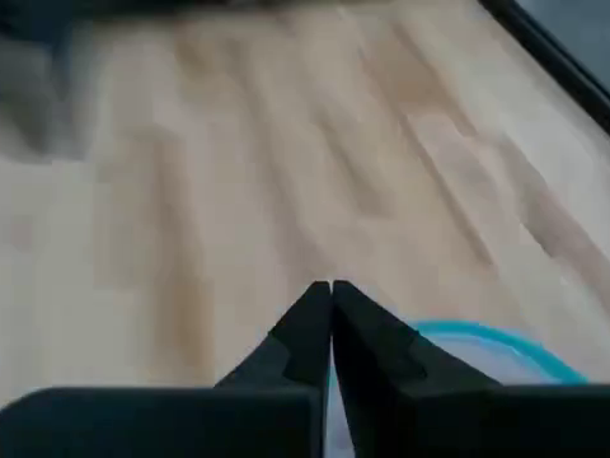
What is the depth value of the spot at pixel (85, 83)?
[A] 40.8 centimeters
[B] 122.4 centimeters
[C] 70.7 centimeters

A

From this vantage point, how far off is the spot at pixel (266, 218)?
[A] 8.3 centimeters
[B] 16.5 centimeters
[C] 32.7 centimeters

C

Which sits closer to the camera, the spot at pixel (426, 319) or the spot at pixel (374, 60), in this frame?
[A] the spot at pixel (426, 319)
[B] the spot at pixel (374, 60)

A

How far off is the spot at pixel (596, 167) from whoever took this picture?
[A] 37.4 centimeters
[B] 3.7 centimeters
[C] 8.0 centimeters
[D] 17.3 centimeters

A

